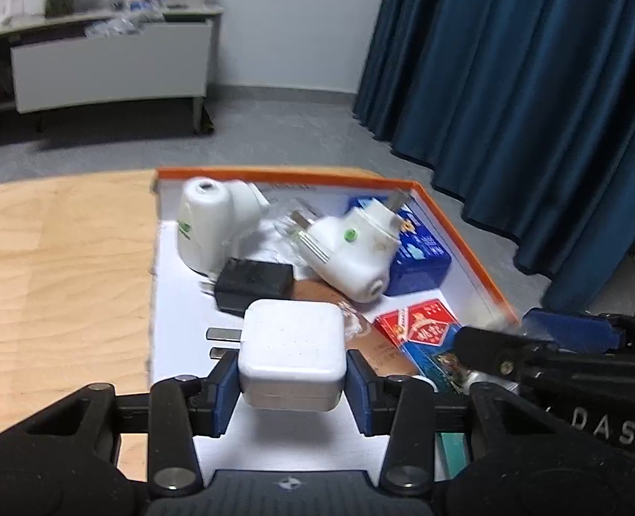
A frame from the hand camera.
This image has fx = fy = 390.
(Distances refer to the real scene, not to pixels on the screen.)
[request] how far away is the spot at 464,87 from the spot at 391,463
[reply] Close to 134.9 centimeters.
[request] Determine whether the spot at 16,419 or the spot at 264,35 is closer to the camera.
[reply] Pretty sure it's the spot at 16,419.
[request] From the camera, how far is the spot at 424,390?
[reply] Roughly 9.8 centimeters.
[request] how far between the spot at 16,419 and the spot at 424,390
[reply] 20.5 centimeters or so.
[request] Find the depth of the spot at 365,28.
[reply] Roughly 152.6 centimeters from the viewpoint.
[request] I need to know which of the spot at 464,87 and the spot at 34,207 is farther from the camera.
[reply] I'd go with the spot at 464,87.
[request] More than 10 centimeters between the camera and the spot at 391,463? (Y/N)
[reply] N
